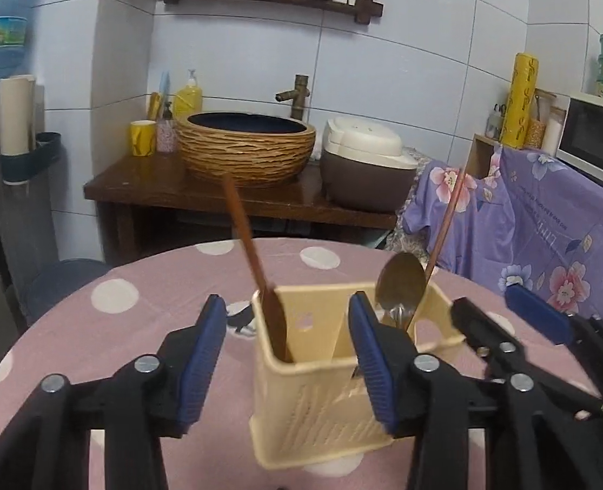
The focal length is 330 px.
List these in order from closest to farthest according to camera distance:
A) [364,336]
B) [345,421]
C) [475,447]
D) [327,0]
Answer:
[364,336], [345,421], [475,447], [327,0]

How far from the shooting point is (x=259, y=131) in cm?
100.8

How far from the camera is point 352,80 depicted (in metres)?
1.058

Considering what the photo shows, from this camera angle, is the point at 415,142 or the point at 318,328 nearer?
the point at 318,328

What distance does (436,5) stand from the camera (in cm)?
91.9

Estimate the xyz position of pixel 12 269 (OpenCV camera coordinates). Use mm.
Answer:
(-726, 83, 601)

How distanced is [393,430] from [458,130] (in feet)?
4.457

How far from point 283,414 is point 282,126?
3.043ft

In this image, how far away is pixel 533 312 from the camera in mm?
168

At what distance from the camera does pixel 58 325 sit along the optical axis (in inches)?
12.64

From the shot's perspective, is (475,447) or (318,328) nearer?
(318,328)

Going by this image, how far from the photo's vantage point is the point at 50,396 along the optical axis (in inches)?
2.43

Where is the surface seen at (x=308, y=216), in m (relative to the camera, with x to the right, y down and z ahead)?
(0.017, -0.068, 0.776)

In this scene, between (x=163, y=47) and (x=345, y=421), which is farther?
(x=163, y=47)

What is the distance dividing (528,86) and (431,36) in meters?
0.409

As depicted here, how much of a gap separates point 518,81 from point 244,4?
1.005 metres

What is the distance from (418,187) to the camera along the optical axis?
849 millimetres

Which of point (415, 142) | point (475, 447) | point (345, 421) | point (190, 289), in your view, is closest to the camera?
point (345, 421)

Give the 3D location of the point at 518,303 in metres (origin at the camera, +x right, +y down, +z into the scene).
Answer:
(0.140, 0.040, 0.179)

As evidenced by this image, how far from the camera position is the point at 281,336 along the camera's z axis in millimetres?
216

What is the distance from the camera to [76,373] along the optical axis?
27.5cm

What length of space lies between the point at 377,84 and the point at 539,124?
63.7cm

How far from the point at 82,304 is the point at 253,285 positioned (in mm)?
247
